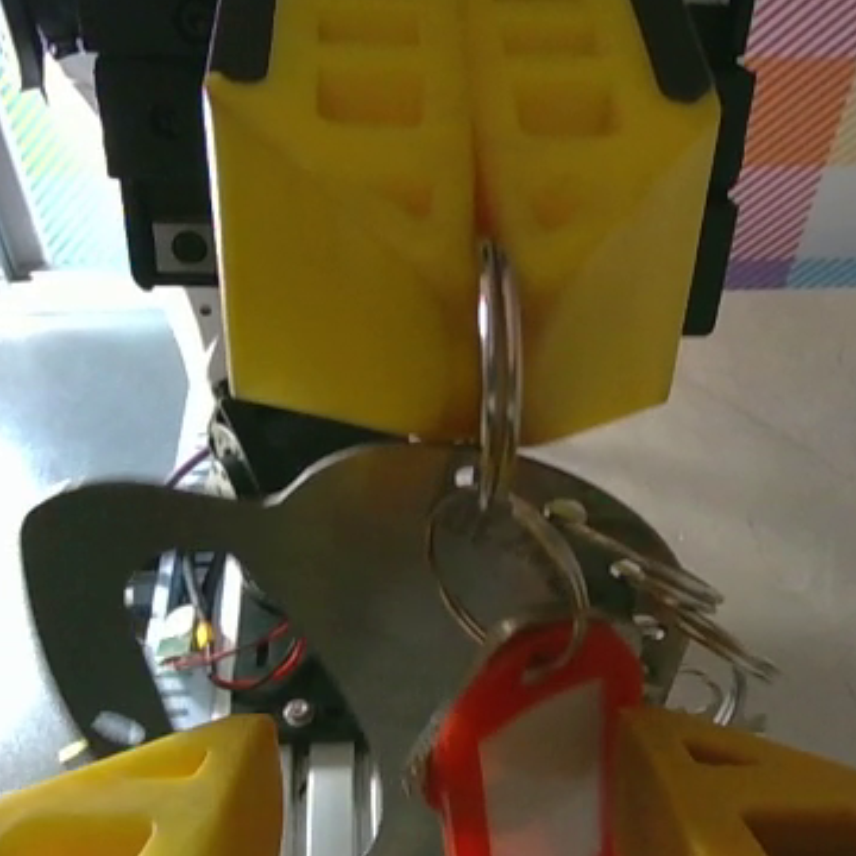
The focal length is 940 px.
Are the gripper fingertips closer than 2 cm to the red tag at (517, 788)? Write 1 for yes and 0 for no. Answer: 1
